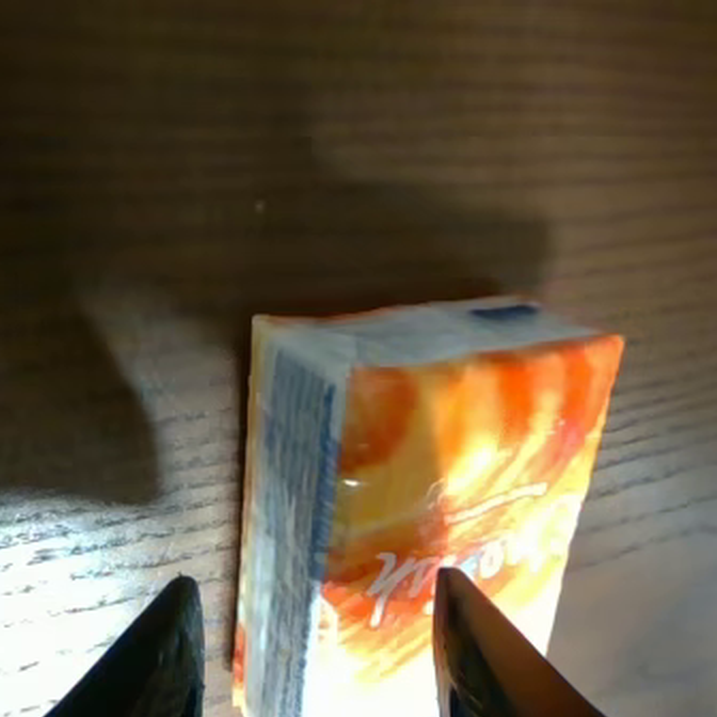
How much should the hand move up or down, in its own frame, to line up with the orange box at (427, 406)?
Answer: Up by 3.0 cm.
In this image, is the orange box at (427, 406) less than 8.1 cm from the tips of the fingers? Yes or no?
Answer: Yes.
